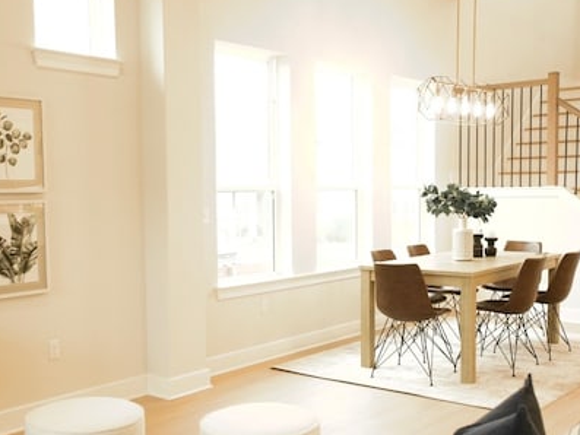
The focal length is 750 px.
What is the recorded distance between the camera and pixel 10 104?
433 cm

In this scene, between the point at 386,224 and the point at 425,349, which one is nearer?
the point at 425,349

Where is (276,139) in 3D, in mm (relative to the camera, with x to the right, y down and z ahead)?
(-113, -666, 6445)

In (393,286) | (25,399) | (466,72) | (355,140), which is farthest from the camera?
(466,72)

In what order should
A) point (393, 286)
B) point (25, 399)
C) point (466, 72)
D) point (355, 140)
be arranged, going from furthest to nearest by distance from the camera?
point (466, 72) → point (355, 140) → point (393, 286) → point (25, 399)

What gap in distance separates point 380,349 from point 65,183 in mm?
2939

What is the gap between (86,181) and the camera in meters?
4.77

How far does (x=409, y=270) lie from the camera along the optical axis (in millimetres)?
5331

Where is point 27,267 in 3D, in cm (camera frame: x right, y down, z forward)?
(-156, 30, 442)

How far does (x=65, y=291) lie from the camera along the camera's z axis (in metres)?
4.65

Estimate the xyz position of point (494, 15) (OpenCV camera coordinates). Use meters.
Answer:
(2.59, -2.56, 9.67)

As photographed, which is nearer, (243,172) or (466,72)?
(243,172)

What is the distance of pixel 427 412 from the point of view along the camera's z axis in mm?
4648

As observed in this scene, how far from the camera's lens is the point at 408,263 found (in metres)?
5.47

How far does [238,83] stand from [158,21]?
4.39ft

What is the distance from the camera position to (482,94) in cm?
656

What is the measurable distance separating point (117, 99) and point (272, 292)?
6.86ft

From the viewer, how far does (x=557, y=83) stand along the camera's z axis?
26.1 ft

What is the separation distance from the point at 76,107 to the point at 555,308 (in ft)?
14.0

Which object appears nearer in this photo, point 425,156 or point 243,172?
point 243,172

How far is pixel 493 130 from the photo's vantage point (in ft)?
29.4

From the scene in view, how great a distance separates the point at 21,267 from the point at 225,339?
6.07 ft

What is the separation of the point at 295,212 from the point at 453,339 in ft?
6.13
